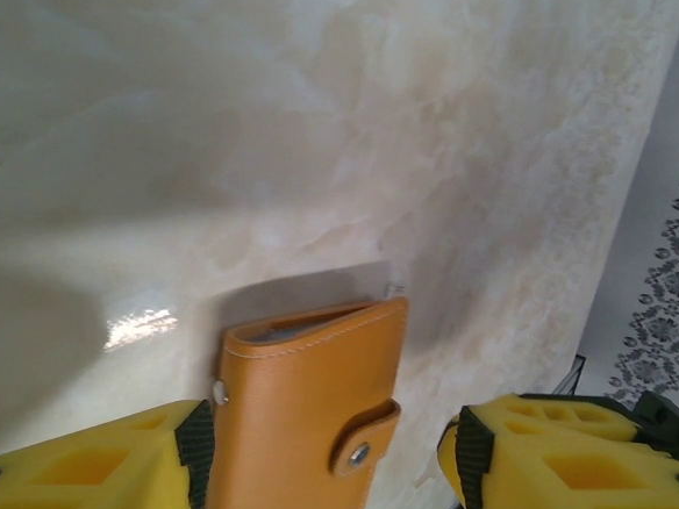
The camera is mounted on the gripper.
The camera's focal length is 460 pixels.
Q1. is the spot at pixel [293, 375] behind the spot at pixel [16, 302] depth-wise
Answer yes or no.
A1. yes

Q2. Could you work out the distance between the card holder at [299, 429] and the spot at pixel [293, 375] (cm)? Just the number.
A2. 2.0

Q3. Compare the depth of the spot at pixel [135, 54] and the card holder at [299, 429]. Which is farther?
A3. card holder at [299, 429]

